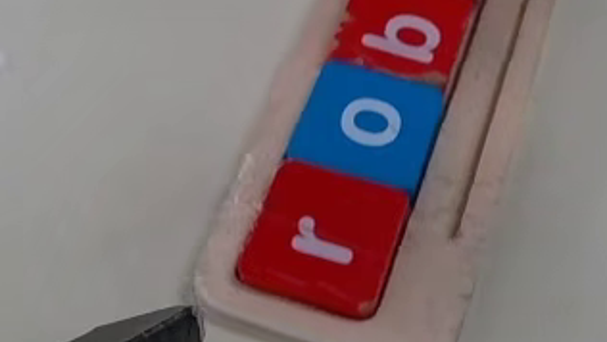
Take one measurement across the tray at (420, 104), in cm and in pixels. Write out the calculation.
Real size: about 6.4 cm
Endpoints: (284, 60), (519, 137)
Apparent size = sqrt((519 - 284)^2 + (137 - 60)^2) = 247 px
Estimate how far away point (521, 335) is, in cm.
17.1
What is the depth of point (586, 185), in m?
0.19
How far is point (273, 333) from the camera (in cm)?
16.7
